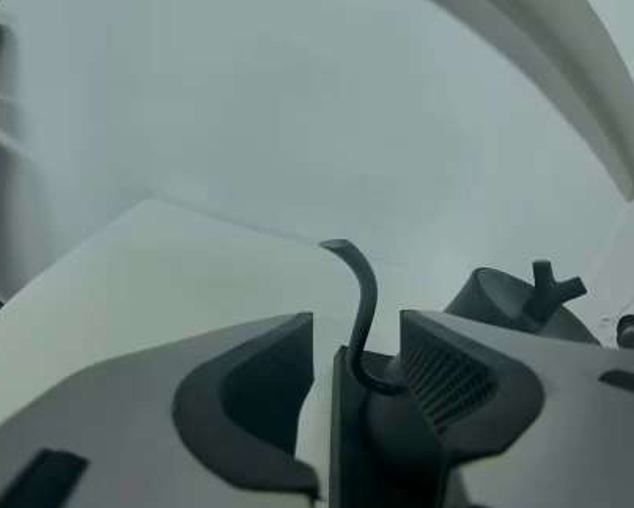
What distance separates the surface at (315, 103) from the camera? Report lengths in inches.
I'd estimate 14.0 in.
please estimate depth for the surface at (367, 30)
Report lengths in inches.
Looks like 11.4 in.
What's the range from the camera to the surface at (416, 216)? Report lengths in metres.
Estimated at 0.488 m.
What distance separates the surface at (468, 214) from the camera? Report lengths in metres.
It's 0.498 m away.
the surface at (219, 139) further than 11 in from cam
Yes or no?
Yes
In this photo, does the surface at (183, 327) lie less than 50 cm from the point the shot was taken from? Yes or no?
Yes
